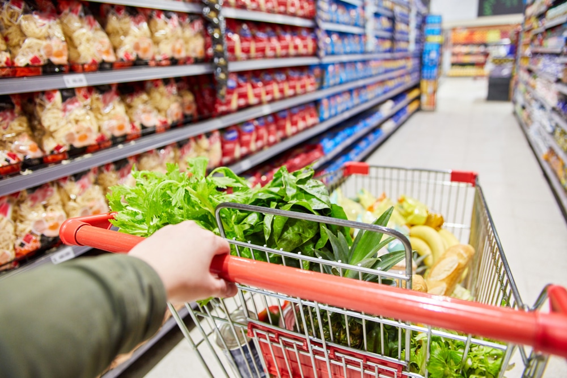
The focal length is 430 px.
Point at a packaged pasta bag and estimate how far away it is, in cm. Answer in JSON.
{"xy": [38, 219], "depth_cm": 118.6}
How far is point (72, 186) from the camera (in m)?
1.281
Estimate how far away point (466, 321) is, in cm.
56.0
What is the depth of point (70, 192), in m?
1.277
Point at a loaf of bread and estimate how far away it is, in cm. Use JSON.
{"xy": [449, 270], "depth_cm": 104.8}
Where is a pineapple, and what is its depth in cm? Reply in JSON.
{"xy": [354, 258], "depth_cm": 82.1}
